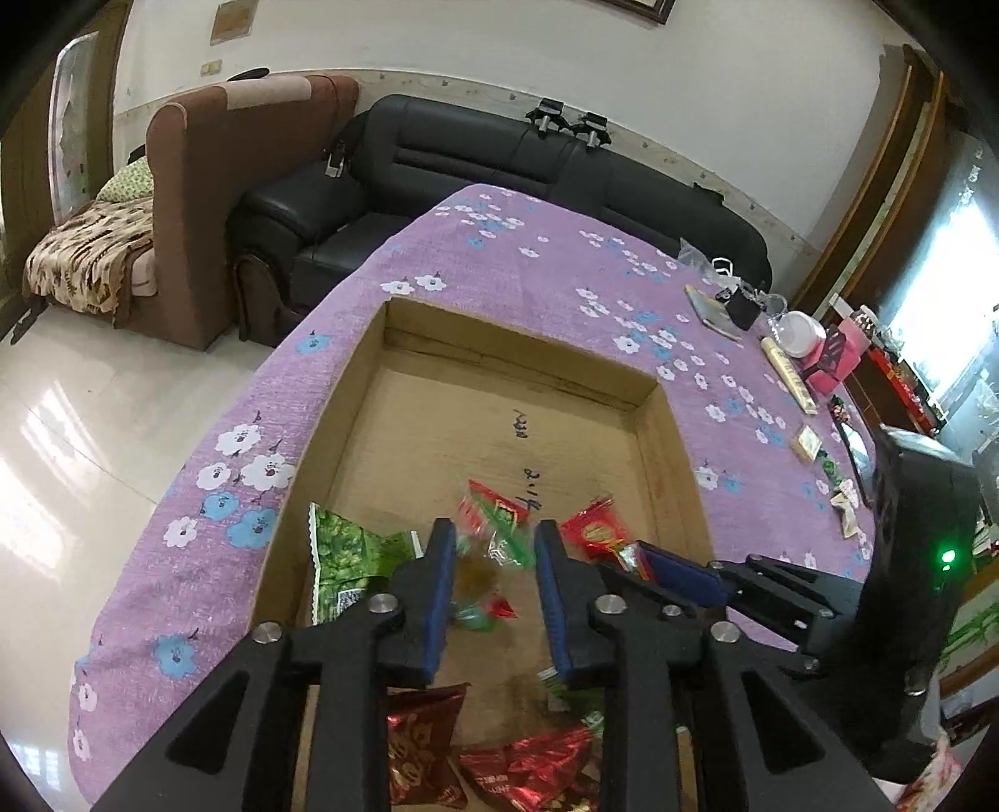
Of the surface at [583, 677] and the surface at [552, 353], the surface at [583, 677] is higher.
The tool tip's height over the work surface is 5 cm.
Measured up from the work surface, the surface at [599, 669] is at 10 cm.
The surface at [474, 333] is 2 cm above the work surface.
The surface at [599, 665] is 10 cm above the work surface.
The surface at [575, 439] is 0 cm above the work surface.
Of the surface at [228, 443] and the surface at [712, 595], the surface at [228, 443] is lower.
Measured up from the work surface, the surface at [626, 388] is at 2 cm.
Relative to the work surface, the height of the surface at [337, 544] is 3 cm.
